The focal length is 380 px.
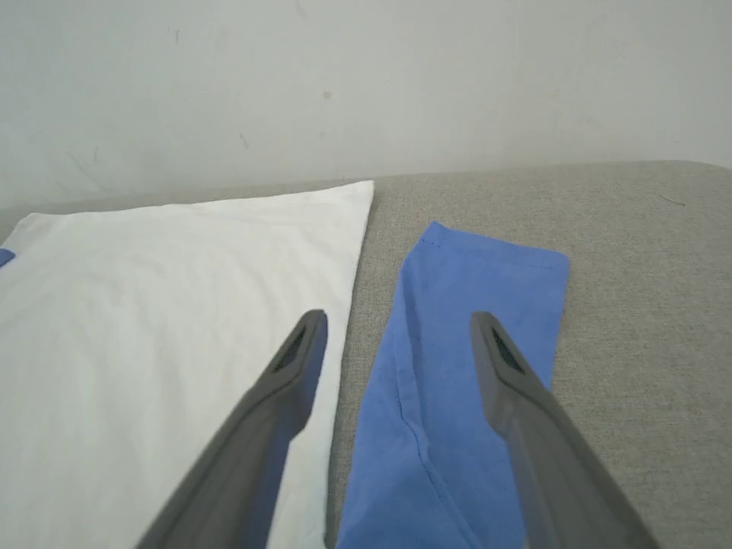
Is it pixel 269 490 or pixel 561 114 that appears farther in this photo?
pixel 561 114

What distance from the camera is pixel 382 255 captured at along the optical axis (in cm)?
28.2

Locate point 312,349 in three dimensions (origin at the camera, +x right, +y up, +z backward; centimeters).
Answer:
(-1.3, -1.8, -9.2)

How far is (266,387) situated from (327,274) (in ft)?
0.632

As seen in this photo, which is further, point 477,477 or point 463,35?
point 463,35

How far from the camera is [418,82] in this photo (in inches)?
17.77

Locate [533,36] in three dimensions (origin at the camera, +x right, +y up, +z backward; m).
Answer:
(0.180, 0.256, -0.403)

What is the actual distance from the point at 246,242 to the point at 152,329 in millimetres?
97

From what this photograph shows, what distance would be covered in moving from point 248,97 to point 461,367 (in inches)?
17.59

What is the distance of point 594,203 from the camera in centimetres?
30.0

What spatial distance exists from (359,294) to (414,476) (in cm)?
13.0

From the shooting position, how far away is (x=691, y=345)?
18.8 cm

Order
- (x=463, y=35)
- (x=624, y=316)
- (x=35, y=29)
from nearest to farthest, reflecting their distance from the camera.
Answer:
(x=624, y=316), (x=463, y=35), (x=35, y=29)

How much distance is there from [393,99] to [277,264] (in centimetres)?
28.9

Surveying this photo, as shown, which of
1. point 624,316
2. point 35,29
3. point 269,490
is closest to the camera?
point 269,490

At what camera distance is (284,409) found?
0.077 meters

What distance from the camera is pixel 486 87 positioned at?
17.36 inches

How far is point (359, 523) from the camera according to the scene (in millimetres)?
143

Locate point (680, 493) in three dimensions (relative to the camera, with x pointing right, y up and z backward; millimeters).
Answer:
(134, -93, -138)

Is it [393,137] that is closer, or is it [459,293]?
[459,293]

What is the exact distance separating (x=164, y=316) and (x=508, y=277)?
231 mm

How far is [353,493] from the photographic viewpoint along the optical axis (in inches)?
6.13

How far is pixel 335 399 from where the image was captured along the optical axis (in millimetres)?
195
